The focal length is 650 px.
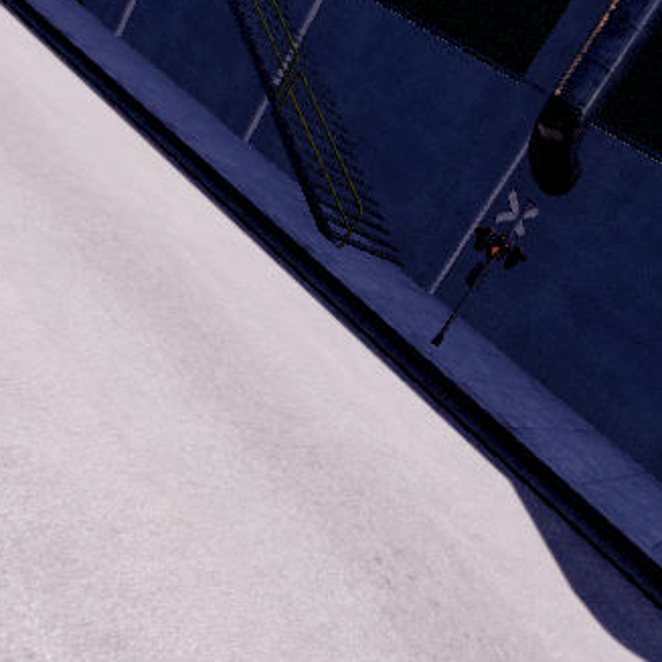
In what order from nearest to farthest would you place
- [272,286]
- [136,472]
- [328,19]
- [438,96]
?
[136,472]
[272,286]
[438,96]
[328,19]

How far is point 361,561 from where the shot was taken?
473 cm

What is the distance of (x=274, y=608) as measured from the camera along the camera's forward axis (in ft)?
12.8

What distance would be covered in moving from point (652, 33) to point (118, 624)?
1401 cm

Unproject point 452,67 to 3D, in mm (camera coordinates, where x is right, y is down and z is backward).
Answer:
(2985, -6145, -15643)

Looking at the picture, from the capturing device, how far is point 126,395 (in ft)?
17.1

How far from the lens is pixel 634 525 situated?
26.3ft

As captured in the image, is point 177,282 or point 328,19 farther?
point 328,19

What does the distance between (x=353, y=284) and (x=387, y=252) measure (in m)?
4.92

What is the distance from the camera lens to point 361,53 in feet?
57.7

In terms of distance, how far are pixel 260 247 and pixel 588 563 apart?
23.7ft

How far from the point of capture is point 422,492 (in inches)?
246

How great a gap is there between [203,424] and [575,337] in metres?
9.45

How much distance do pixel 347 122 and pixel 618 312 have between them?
895cm

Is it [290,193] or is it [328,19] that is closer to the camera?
[290,193]

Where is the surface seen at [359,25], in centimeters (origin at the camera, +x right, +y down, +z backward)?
(93, -781, -1774)

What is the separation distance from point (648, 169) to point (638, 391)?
4423 mm

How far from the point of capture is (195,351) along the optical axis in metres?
6.52

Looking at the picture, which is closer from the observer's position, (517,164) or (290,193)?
(517,164)

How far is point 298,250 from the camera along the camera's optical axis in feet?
38.6

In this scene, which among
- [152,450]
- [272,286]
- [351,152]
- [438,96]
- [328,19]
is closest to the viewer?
[152,450]

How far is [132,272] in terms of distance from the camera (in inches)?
294

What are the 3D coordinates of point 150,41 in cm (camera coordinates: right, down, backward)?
(-547, -923, -2359)
